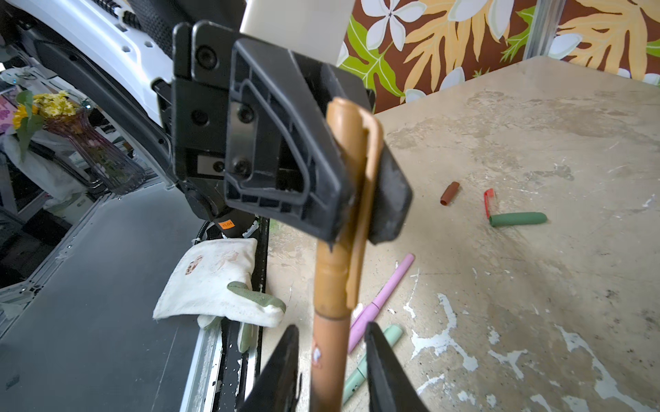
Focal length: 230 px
Input: Along the viewing direction, how far away is the pink pen at (370, 312)? Measure in metres. Reply in plain English.
Output: Estimated at 0.263 m.
Input: Camera view: the pink pen at (370, 312) left or right of the gripper? Reply in plain English.
Output: I'm going with right.
Input: How far must the end effector travel sideways and vertically to aim directly at the slim brown pen at (351, 122)? Measure in metres. Reply in plain English.
Output: Roughly 0.006 m to the right and 0.079 m up.
Input: how far is the pale green pen at (393, 332) in front of gripper along the direction its pointing
Measure in metres. Reply in plain English.
Output: I'd say 0.102 m.
Input: In this wrist-cam shot, is the pale green pen at (393, 332) on the left or the right side of the fingers? Reply in plain English.
Output: right
